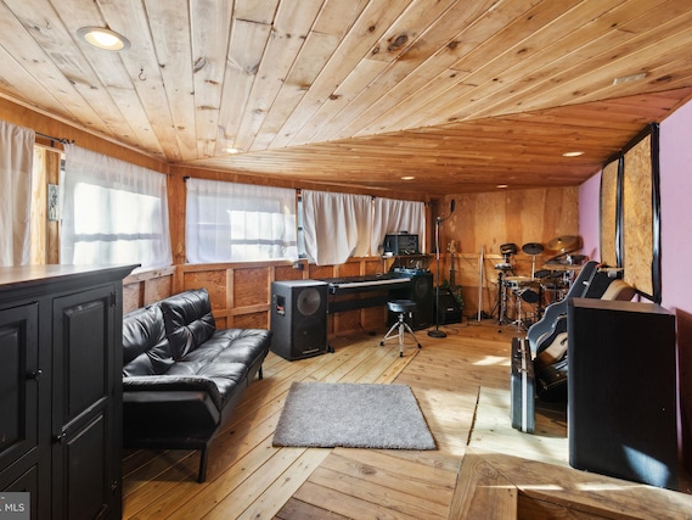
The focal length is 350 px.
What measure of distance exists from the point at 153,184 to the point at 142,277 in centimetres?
91

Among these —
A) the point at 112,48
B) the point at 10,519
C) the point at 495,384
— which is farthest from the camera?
the point at 495,384

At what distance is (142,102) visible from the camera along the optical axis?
6.53ft

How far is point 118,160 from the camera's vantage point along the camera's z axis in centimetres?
284

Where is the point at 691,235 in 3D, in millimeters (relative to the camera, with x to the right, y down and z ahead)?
(1780, -125, 1882)

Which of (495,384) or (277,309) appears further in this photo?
(277,309)

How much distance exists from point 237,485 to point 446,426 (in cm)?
151

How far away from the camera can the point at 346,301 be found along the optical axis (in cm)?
497

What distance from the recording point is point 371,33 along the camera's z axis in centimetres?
131

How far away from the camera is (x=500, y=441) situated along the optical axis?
2291 millimetres

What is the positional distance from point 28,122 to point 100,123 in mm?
408

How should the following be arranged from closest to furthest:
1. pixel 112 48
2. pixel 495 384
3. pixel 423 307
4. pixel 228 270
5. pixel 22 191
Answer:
pixel 112 48 → pixel 22 191 → pixel 495 384 → pixel 228 270 → pixel 423 307

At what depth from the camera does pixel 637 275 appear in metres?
2.62

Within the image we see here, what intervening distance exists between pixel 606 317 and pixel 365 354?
2782 mm

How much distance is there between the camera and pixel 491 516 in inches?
67.2

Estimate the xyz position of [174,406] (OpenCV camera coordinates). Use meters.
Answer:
(-0.95, 0.81, 1.92)

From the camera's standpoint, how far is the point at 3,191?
6.05 ft

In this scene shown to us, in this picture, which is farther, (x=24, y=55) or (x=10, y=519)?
(x=24, y=55)

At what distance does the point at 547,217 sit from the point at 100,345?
596cm

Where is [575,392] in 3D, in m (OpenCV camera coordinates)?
(1.23, 0.71, 1.93)

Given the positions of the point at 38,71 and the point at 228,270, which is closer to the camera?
the point at 38,71

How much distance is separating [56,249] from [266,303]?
248 centimetres

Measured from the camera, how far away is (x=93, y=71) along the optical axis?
1.59 m
